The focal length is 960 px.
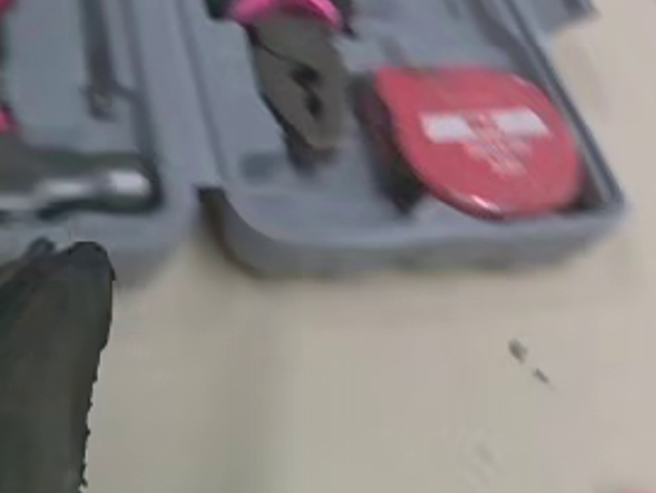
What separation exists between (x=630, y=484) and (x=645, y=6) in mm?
226

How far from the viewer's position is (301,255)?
0.789 ft

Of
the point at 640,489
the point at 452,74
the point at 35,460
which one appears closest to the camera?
the point at 35,460

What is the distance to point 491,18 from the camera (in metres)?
0.323

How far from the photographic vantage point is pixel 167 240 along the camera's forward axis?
0.224 meters

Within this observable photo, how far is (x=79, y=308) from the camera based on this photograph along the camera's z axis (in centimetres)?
9.3

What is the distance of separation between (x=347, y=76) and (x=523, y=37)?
0.070 meters

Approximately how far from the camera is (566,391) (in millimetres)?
254

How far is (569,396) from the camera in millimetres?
253

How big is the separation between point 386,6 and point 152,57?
92 mm

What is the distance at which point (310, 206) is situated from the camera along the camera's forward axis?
25.6 centimetres

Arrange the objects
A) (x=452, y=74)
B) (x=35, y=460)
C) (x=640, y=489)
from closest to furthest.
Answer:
(x=35, y=460)
(x=640, y=489)
(x=452, y=74)

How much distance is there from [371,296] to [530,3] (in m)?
0.135

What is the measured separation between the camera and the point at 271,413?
22.7cm

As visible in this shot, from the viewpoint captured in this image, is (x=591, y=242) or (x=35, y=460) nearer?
(x=35, y=460)

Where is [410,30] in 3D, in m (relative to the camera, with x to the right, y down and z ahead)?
(0.027, -0.071, 0.308)

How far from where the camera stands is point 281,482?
0.715 ft

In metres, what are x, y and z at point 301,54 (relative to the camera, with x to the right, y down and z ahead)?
(-0.008, -0.056, 0.279)

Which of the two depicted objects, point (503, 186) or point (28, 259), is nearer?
point (28, 259)

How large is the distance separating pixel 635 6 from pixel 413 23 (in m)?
0.128

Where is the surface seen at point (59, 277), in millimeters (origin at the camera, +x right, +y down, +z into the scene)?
(-24, 2, 87)

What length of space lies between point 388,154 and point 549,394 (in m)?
0.078

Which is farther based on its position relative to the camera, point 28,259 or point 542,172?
point 542,172
